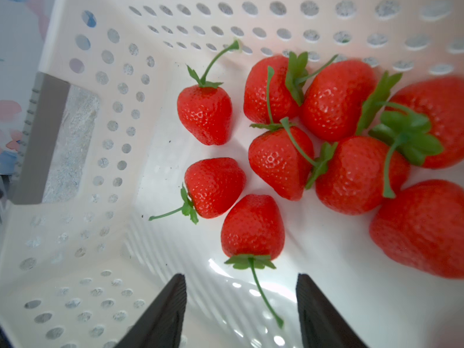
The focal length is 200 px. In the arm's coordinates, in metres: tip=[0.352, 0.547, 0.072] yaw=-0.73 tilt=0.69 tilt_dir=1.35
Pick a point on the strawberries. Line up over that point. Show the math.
Strawberries: pixel (279, 160)
Spot straight below the gripper: (259, 270)
Error right in the image ≈ 0.014 m
Error up in the image ≈ 0.058 m
Image right, in the arm's axes = (cos(yaw), sin(yaw)) = (cos(-0.73), sin(-0.73)) = (0.745, -0.667)
Image up, in the arm's axes = (-sin(yaw), cos(yaw)) = (0.667, 0.745)
Move = error right × image right + error up × image up = 0.014 × (0.745, -0.667) + 0.058 × (0.667, 0.745) = (0.049, 0.034) m
Goal = tip + move = (0.352, 0.547) + (0.049, 0.034) = (0.401, 0.581) m
Distance to move = √(0.049² + 0.034²) = 0.060 m
Lined up to begin with (within 0.02 m)? 0.060 ≥ 0.02, so no
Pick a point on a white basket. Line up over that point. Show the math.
White basket: pixel (66, 239)
Spot straight below the gripper: (259, 270)
Error right in the image ≈ -0.152 m
Error up in the image ≈ 0.008 m
Image right, in the arm's axes = (cos(yaw), sin(yaw)) = (cos(-0.73), sin(-0.73)) = (0.745, -0.667)
Image up, in the arm's axes = (-sin(yaw), cos(yaw)) = (0.667, 0.745)
Move = error right × image right + error up × image up = -0.152 × (0.745, -0.667) + 0.008 × (0.667, 0.745) = (-0.108, 0.107) m
Goal = tip + move = (0.352, 0.547) + (-0.108, 0.107) = (0.244, 0.654) m
Distance to move = √((-0.108)² + 0.107²) = 0.152 m
Lined up to begin with (within 0.02 m)? 0.152 ≥ 0.02, so no
